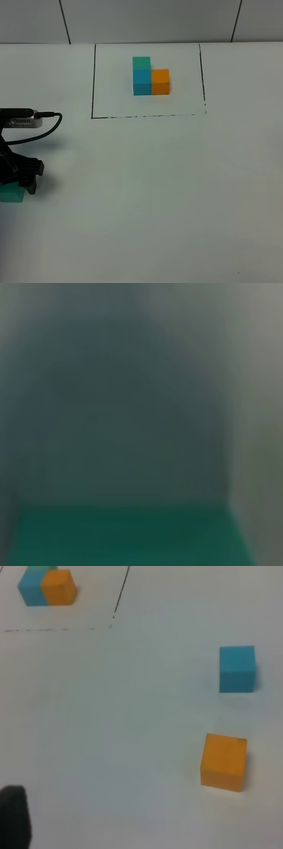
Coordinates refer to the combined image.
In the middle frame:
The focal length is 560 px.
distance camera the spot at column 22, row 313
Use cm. 9.7 centimetres.
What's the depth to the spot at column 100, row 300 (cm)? 9.7 centimetres.
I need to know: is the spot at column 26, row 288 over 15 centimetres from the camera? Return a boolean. False
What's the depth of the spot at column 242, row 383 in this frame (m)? 0.104 metres.
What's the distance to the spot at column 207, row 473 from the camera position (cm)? 11.0 centimetres.
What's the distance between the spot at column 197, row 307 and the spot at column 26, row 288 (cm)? 3.0 centimetres.
